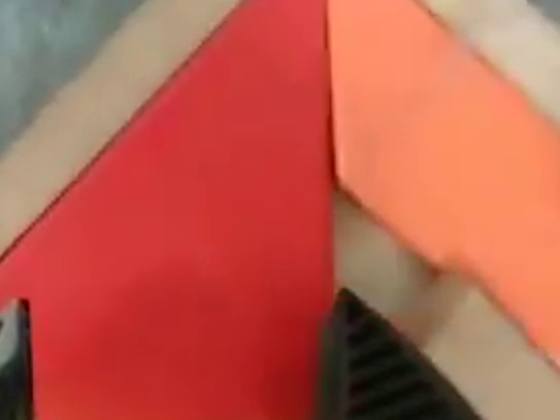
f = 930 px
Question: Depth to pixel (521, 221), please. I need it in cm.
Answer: Approximately 13.9 cm.

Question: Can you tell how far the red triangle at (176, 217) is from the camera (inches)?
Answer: The red triangle at (176, 217) sits about 5.1 in away.

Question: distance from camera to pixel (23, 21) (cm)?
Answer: Its depth is about 13.6 cm.

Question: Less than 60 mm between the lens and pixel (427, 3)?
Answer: nope

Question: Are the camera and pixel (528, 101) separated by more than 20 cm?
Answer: nope

